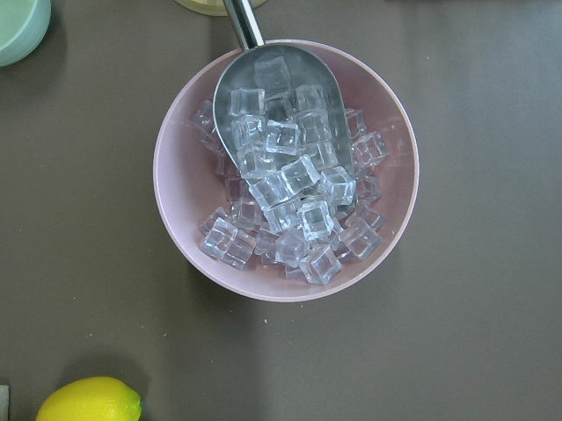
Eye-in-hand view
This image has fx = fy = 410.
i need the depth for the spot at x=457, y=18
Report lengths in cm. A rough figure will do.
About 41 centimeters.

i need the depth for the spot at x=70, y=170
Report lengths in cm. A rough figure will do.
Maybe 41 centimeters.

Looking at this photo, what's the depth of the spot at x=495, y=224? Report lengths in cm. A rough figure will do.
I'd estimate 39 centimeters.

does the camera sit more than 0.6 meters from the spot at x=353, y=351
no

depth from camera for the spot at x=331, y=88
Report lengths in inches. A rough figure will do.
12 inches.

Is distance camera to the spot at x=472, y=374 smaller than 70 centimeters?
yes

